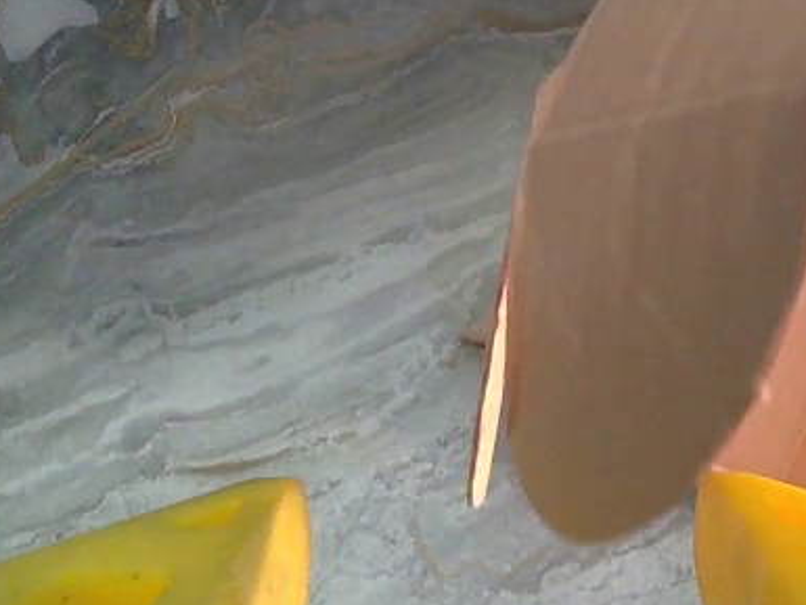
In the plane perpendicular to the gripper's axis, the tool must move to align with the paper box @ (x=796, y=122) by 1.8 centimeters to the right and 5.5 centimeters up.
